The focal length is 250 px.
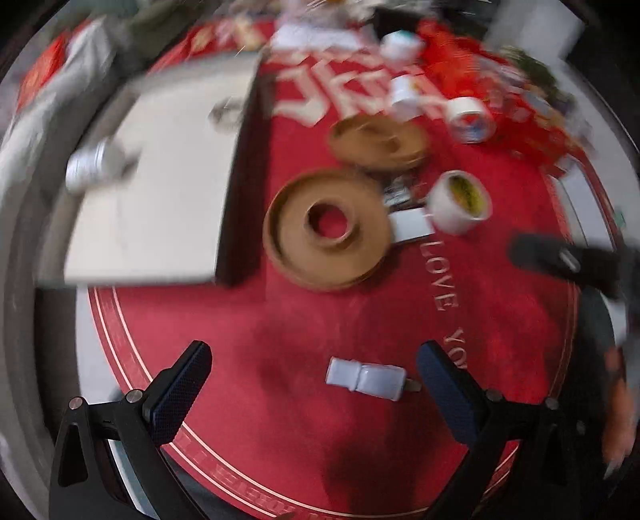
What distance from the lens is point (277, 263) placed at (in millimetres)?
152

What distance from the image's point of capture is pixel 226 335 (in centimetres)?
15.0

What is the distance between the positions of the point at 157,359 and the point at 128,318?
0.04 m

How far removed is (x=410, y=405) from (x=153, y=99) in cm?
43.7

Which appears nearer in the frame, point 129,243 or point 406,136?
point 129,243

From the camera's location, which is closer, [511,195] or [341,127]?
[341,127]

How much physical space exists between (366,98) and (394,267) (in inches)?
8.11

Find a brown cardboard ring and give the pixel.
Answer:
(326, 228)

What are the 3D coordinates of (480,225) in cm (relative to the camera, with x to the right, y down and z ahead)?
(15.6, -4.5, 19.0)

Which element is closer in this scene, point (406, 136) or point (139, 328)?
point (139, 328)

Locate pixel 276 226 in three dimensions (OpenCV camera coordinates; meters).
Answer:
(-0.025, -0.032, 0.163)

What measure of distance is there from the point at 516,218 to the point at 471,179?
0.330 feet

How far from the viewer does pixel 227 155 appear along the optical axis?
7.27 inches

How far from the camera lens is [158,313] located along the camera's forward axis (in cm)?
14.9

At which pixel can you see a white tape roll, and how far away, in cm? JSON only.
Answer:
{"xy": [459, 199], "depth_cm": 17.0}

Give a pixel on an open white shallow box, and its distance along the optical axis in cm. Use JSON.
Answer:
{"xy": [159, 180], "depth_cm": 17.4}

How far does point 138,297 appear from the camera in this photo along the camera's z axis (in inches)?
5.91

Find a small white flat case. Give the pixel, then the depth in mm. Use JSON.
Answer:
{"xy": [366, 378], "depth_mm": 133}

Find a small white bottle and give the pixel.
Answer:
[92,164]

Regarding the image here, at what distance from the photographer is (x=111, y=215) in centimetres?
16.3

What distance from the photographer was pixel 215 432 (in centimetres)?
13.1

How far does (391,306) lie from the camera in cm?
16.3
